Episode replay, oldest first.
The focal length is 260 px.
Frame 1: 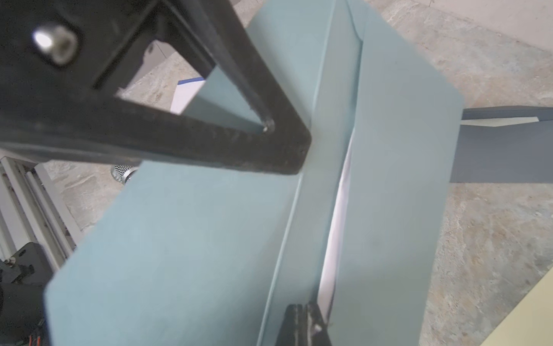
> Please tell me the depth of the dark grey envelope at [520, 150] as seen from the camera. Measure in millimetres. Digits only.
331
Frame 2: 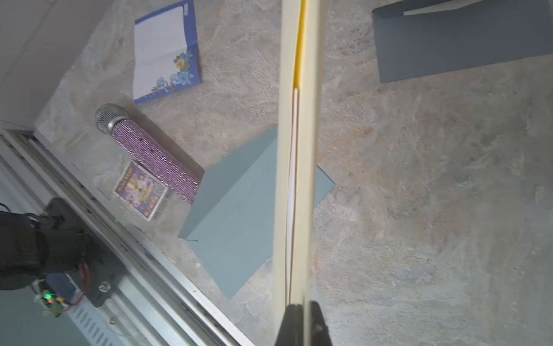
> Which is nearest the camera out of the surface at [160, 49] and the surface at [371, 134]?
surface at [371, 134]
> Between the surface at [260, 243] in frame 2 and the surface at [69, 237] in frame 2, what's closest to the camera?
surface at [260, 243] in frame 2
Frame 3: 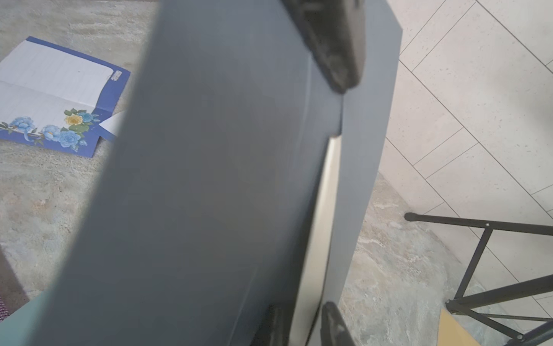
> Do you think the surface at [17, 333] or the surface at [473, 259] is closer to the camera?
surface at [17, 333]
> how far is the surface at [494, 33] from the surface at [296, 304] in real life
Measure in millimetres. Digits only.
504
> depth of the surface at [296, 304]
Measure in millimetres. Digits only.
83
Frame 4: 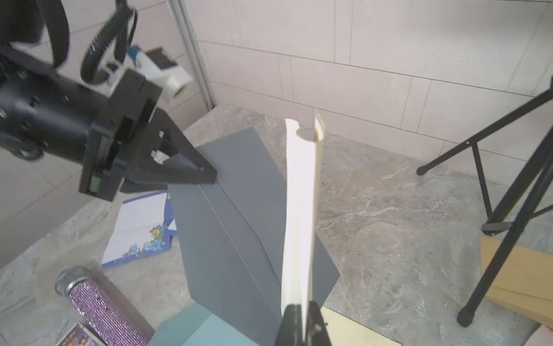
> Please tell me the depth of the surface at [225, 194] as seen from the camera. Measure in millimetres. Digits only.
280
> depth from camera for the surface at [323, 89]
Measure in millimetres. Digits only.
649
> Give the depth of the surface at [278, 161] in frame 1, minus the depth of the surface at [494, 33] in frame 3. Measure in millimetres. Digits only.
-286
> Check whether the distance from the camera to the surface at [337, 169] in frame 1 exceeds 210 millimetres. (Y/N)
N
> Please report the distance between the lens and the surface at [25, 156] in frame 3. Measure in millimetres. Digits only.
322
